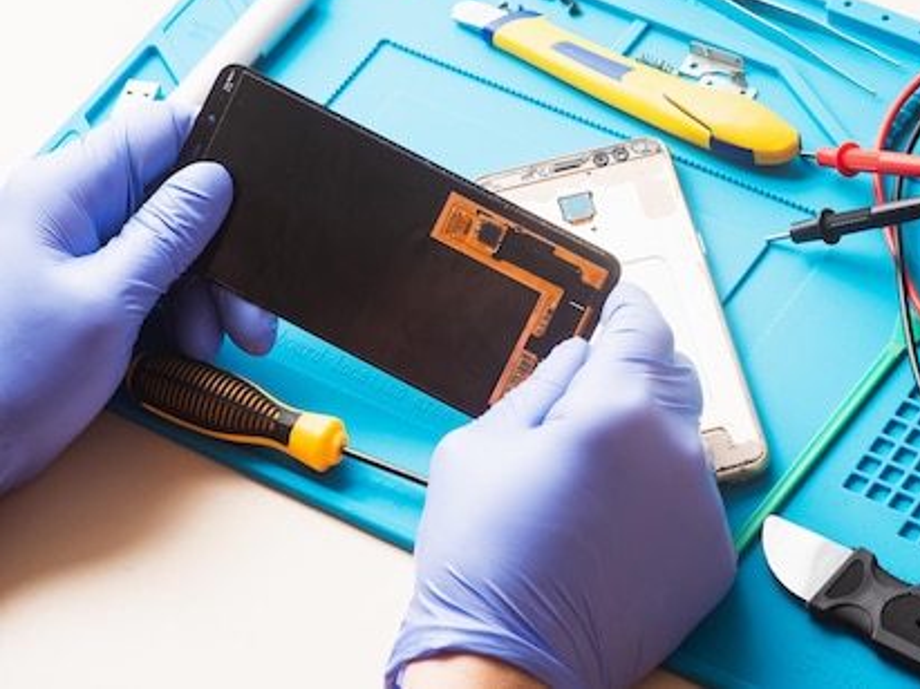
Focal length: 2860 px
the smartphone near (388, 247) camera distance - 96.7 cm.
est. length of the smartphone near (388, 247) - 15.0 cm.
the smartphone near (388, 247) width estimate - 6.9 cm.
